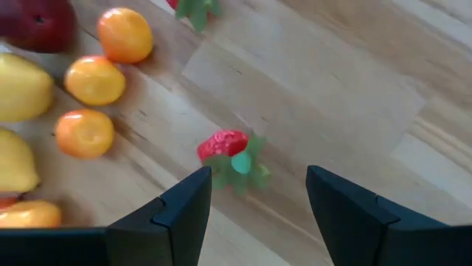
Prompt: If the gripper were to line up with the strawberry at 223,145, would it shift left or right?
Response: Left, judging by the image.

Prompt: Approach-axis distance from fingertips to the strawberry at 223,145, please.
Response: I'd say 3.2 cm.

